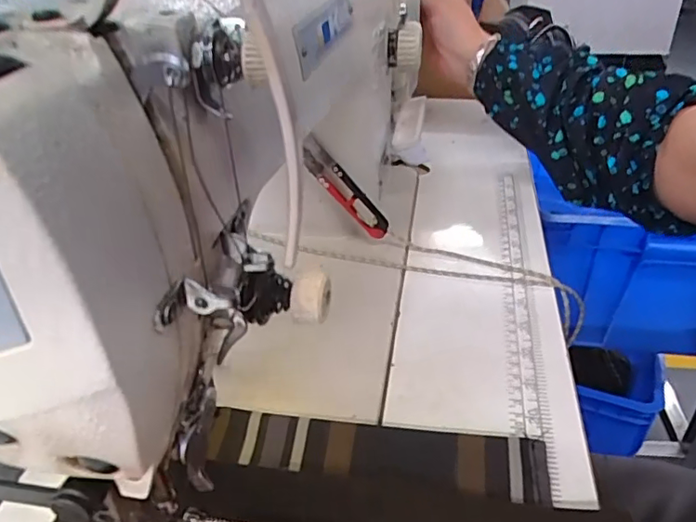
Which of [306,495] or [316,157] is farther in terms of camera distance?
[316,157]

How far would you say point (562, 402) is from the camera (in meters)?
0.321

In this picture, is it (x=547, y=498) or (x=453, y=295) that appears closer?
(x=547, y=498)

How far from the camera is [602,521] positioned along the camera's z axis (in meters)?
0.256

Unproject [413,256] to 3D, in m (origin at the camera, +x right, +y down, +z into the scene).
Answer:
(0.053, -0.003, 0.444)

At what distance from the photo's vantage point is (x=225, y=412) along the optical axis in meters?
0.315

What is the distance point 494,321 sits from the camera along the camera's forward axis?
379 mm

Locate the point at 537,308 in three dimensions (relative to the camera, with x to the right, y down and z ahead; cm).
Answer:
(13.4, 3.4, 39.0)

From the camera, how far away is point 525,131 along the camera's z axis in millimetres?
532

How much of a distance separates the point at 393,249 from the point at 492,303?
10.0cm

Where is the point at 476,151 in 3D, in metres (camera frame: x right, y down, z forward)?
(0.140, -0.119, 0.603)

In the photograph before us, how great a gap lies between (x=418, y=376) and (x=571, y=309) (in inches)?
5.75

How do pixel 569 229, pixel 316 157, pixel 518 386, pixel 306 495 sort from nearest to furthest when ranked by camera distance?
pixel 306 495
pixel 518 386
pixel 316 157
pixel 569 229

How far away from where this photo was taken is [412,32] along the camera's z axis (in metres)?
0.467

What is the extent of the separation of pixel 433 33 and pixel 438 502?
48.9 centimetres

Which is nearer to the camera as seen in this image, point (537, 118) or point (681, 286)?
point (537, 118)

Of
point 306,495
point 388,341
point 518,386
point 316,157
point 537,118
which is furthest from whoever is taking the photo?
point 537,118

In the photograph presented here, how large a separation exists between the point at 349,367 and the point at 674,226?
0.997ft

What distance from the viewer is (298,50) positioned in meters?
0.250

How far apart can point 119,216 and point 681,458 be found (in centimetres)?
109.4

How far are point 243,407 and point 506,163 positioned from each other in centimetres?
38.6

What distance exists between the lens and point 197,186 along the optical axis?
6.81 inches

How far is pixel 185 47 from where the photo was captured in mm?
161
